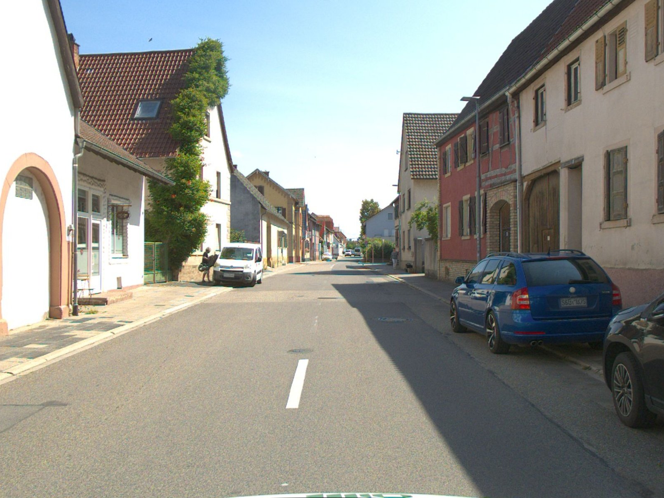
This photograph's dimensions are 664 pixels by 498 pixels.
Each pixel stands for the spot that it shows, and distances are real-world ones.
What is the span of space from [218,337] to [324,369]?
3.64m

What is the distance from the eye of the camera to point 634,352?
5933 mm

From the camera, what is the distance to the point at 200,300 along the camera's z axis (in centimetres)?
2030

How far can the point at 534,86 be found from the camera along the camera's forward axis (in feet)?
62.4

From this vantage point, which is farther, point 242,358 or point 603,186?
point 603,186

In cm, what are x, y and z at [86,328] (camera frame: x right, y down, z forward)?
(-473, 146, 1286)

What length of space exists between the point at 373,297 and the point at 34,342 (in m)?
11.4

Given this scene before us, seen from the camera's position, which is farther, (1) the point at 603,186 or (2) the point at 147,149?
(2) the point at 147,149

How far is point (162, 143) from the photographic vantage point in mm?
29585

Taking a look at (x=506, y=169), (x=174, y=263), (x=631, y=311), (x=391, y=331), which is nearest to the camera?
(x=631, y=311)

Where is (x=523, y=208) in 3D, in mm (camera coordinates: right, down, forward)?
(5701, -1149, 20063)

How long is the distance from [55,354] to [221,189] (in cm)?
2662

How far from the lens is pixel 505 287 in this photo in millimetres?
9581

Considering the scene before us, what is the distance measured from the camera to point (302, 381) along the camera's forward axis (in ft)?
25.5

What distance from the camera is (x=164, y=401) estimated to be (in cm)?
670

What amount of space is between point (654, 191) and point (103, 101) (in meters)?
26.5

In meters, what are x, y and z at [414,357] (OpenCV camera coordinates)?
(1.15, 1.44, 9.37)

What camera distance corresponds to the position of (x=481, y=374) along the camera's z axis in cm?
814

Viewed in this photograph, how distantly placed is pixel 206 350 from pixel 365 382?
338 centimetres

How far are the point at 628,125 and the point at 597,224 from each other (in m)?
2.36

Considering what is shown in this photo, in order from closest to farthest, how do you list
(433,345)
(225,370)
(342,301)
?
(225,370) < (433,345) < (342,301)

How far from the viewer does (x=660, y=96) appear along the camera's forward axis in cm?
1226

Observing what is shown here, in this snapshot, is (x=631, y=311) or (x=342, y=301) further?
(x=342, y=301)
